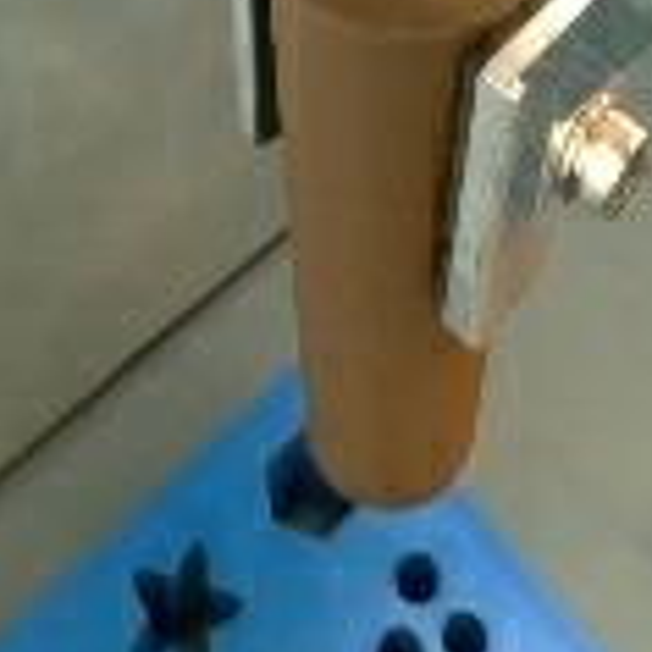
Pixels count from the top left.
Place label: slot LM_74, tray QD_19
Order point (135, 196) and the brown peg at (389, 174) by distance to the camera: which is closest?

The brown peg at (389, 174) is nearer the lens.

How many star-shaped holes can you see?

There is one star-shaped hole.

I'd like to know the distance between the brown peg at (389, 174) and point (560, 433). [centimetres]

Around 34.7 centimeters, point to point.

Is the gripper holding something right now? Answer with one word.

Yes

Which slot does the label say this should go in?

The label says it should go in slot LM_74.

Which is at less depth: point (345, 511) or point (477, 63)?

I'd say point (477, 63).

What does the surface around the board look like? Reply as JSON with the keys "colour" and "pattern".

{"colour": "greyish beige", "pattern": "plain with a dark line across it"}

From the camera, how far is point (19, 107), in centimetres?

The camera is 43.0 centimeters from point (19, 107).

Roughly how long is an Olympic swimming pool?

50 metres

